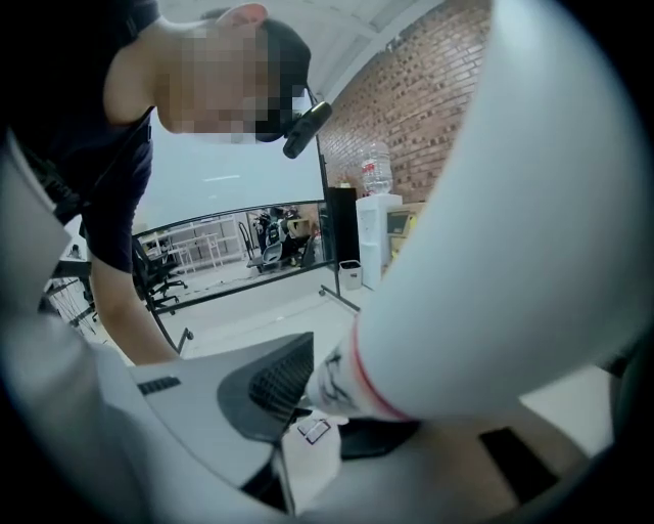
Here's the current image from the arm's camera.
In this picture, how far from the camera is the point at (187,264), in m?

3.124

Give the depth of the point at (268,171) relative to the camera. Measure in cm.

79.6

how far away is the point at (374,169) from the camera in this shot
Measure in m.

1.106

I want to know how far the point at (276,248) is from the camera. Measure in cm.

236.9

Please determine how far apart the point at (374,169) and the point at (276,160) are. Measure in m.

0.761

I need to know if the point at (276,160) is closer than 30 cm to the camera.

no

